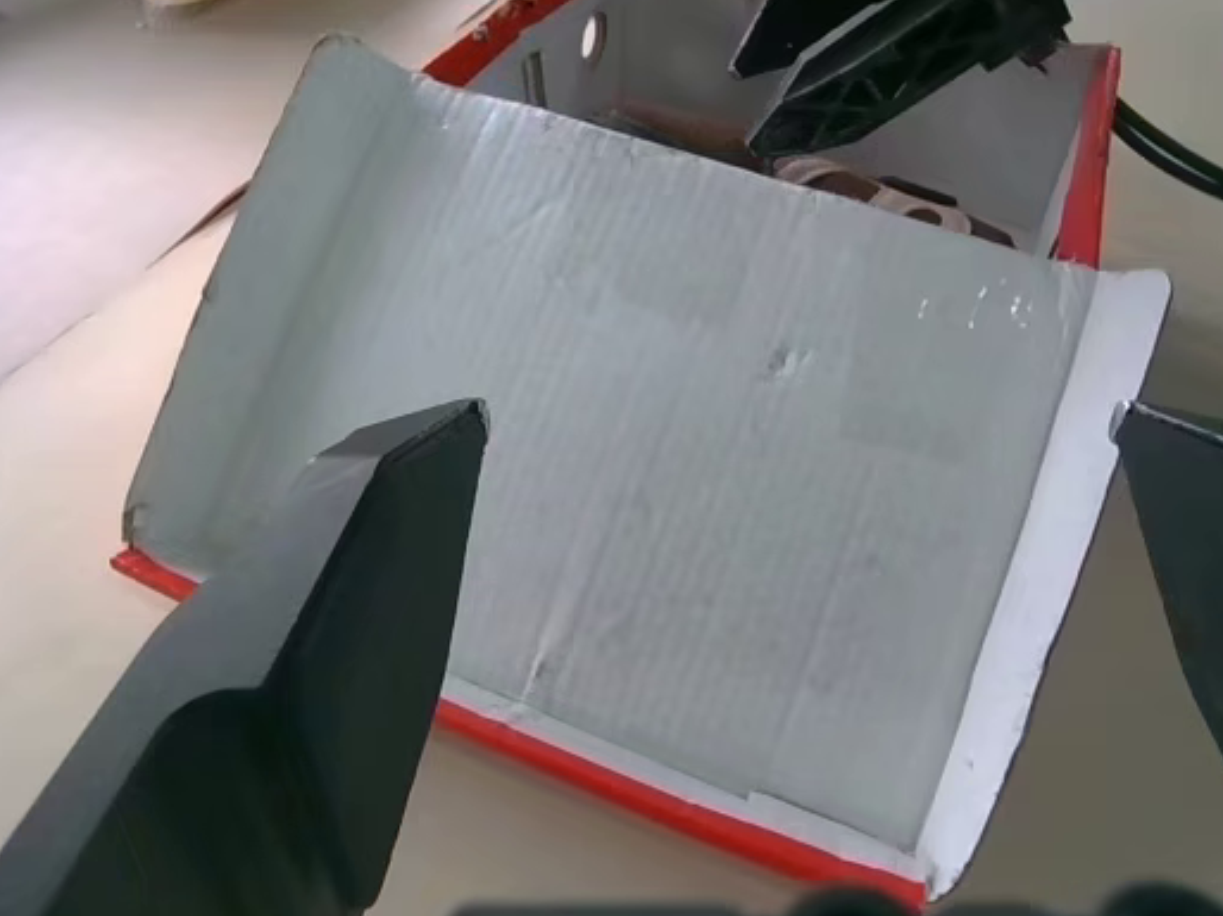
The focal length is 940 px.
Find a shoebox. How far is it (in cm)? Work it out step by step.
Pixel: (803, 458)
Endpoints: (248, 197), (1096, 517)
Size in pixels = √((1096 - 248)² + (517 - 197)²) = 906 px
Real size ≈ 21.3 cm
Distance from the camera = focal length × real size / size in pixels = 940 × 21.3 / 906 = 22.1 cm
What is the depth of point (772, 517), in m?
0.218
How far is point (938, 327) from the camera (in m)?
0.223
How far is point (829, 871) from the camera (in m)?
0.187
